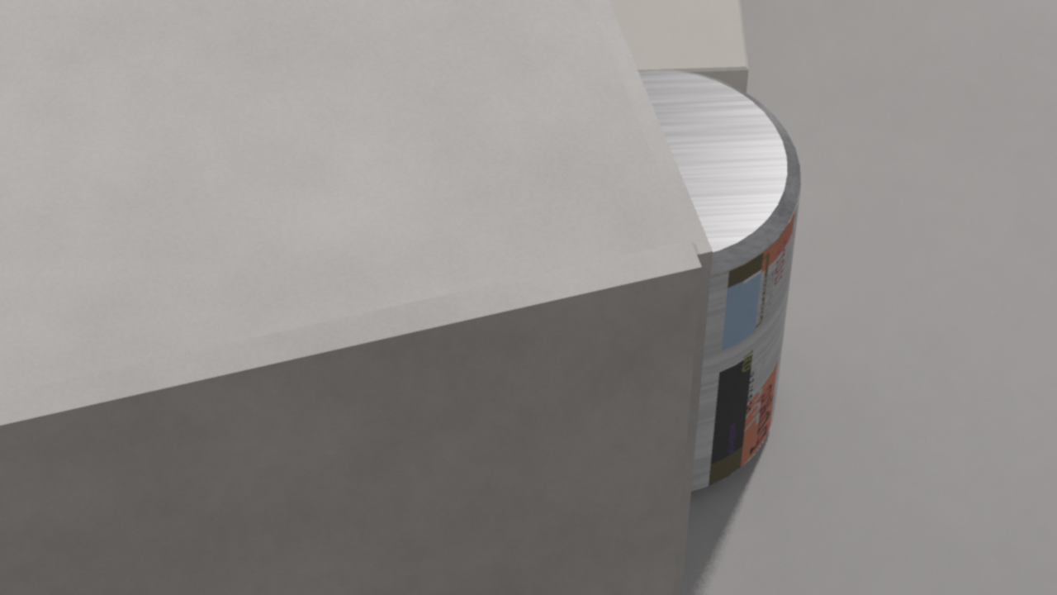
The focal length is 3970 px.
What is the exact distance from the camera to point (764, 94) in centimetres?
124.0

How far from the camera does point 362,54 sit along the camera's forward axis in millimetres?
817

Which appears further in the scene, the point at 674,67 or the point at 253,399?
the point at 674,67

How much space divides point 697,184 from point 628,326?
0.941 feet

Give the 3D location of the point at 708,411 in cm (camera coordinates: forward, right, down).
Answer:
(111.3, 5.1, 3.2)

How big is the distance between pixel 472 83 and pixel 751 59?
0.446 metres

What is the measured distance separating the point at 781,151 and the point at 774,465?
0.372 feet

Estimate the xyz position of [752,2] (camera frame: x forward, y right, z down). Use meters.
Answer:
(1.264, 0.071, -0.094)

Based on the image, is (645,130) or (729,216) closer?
(645,130)

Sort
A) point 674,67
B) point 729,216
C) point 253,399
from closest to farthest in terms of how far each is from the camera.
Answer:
point 253,399, point 729,216, point 674,67

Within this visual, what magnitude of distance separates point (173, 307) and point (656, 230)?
0.097m

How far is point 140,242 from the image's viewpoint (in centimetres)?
78.5

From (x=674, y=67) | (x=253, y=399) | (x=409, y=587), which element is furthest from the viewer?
(x=674, y=67)

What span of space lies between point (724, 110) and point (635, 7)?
14.6cm

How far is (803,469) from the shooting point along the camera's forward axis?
1.153m

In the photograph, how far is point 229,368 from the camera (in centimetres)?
76.6

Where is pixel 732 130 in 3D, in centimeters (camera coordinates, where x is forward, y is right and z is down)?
(108.7, 5.6, -4.6)

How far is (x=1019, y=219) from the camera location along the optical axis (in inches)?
47.70

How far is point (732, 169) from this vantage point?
107.9 cm

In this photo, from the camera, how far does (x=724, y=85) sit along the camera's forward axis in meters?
1.097

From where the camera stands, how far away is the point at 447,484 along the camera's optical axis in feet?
2.680

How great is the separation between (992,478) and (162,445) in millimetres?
429

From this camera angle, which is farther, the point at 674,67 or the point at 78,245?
the point at 674,67
